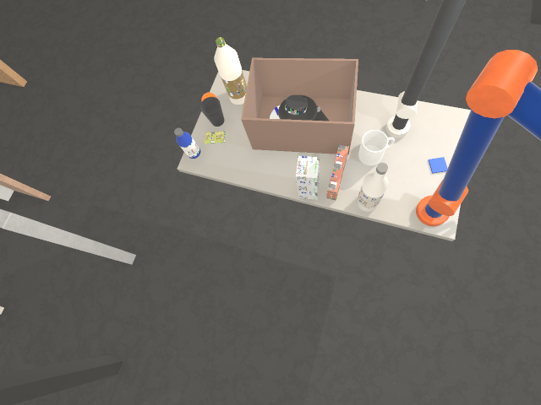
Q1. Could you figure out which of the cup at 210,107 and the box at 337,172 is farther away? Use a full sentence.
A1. Of the cup at 210,107 and the box at 337,172, the one with the larger depth is the cup.

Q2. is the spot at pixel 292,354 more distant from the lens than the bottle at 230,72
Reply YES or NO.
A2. YES.

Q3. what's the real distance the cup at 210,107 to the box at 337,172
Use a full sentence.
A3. The box at 337,172 lies at a distance from the cup at 210,107 of about 0.59 m.

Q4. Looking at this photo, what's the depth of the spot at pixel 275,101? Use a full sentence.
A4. The z-distance from the camera to the spot at pixel 275,101 is 1.41 m.

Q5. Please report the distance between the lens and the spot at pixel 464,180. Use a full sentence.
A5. The spot at pixel 464,180 sits 0.87 m from the camera.

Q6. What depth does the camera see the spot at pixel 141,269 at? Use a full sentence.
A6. The image puts the spot at pixel 141,269 at a depth of 2.20 m.

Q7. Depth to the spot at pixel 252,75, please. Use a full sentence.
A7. Judging by eye, the spot at pixel 252,75 is 1.23 m from the camera.

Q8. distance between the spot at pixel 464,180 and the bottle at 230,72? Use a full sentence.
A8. The segment joining the spot at pixel 464,180 and the bottle at 230,72 has a length of 0.86 m.

